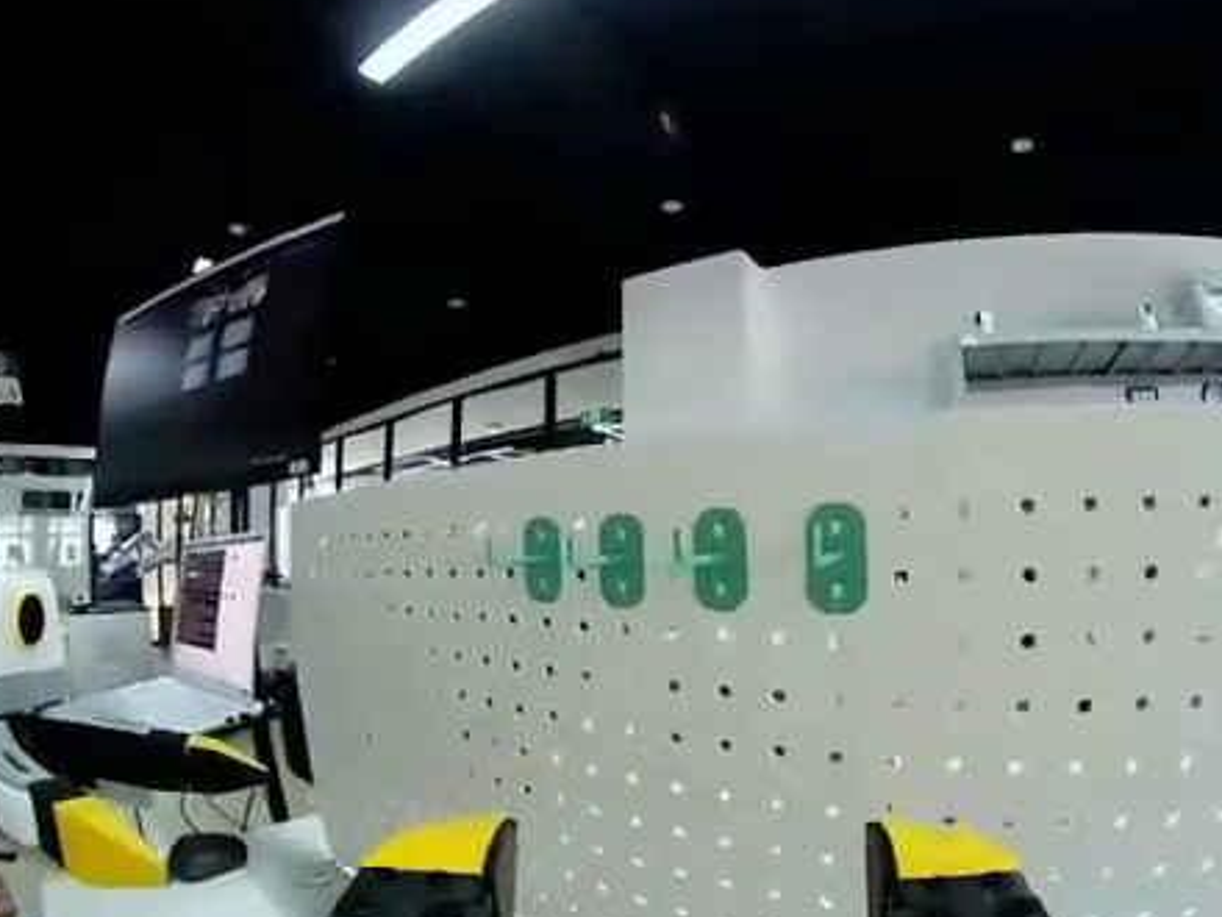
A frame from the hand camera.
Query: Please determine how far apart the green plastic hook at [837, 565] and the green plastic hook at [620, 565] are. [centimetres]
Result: 10.5 cm.
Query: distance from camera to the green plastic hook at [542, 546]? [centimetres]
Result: 30.6 cm.
